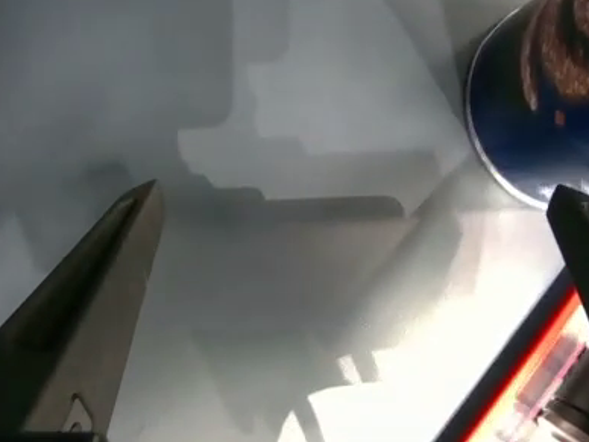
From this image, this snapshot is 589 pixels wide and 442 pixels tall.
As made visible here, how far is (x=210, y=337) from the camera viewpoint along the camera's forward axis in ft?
0.47

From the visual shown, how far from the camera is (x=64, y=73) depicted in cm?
14.3

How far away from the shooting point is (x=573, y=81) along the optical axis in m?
0.10

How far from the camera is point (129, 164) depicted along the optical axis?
5.68 inches

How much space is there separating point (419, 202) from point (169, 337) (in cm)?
8.4

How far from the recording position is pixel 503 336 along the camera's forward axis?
154mm

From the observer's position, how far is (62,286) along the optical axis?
0.294 feet

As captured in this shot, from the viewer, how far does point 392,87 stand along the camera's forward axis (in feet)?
0.49

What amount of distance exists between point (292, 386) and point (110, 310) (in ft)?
0.23

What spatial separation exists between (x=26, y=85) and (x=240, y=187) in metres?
0.07

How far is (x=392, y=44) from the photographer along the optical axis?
15.1 cm

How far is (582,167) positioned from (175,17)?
117 millimetres

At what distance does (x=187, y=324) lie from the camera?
0.14 metres

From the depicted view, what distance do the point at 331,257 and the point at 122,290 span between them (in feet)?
0.21

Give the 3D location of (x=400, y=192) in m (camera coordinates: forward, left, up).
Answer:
(0.150, -0.032, 0.009)

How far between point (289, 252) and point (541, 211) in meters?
0.08

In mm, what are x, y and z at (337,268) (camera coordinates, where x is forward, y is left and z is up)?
(148, -13, -14)

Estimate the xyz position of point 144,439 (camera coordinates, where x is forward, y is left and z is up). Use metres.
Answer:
(0.143, 0.042, -0.062)
